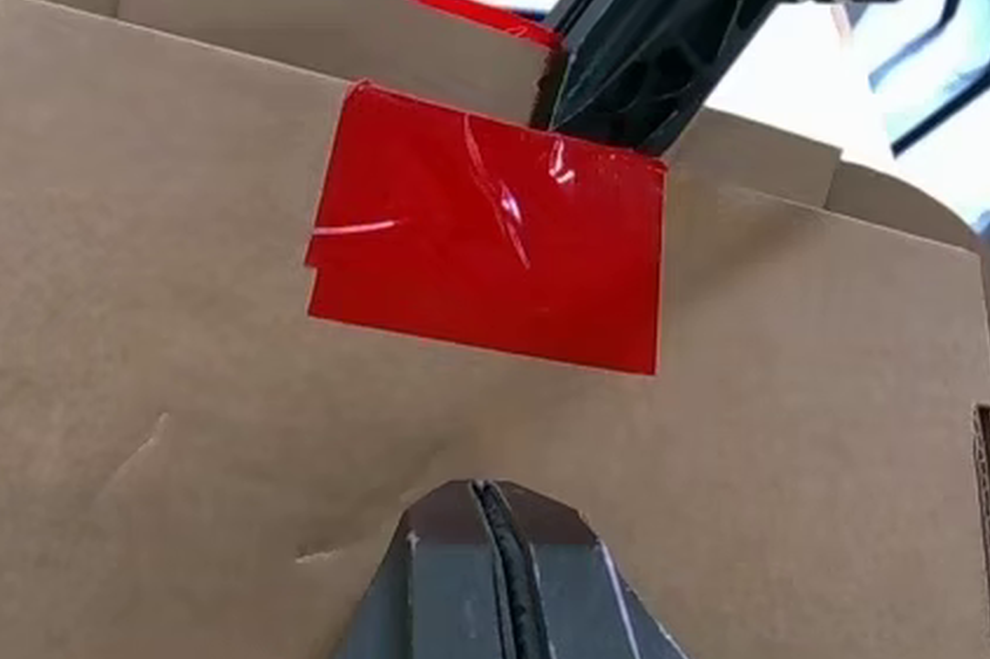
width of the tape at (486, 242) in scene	1.8 inches
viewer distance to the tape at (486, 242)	4.6 inches
